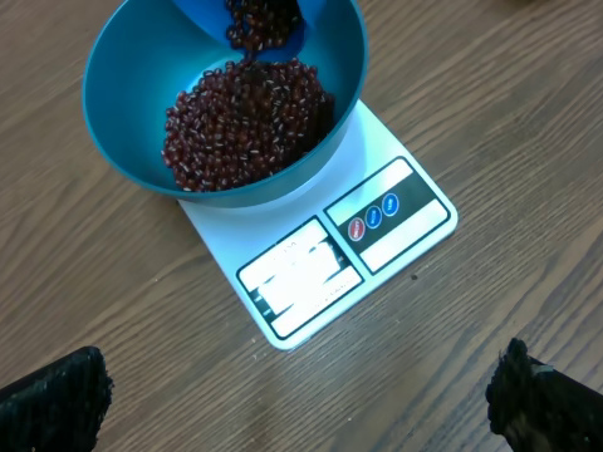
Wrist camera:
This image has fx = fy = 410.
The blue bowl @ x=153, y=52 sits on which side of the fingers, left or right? left
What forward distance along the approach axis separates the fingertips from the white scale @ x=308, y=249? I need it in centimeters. 17
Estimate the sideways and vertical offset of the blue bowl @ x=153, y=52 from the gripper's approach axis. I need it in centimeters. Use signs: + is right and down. [-10, -6]
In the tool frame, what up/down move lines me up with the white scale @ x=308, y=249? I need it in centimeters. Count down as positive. 6
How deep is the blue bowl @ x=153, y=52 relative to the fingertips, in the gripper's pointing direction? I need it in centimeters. 23
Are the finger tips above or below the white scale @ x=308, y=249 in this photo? below
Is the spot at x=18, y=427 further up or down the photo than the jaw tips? down
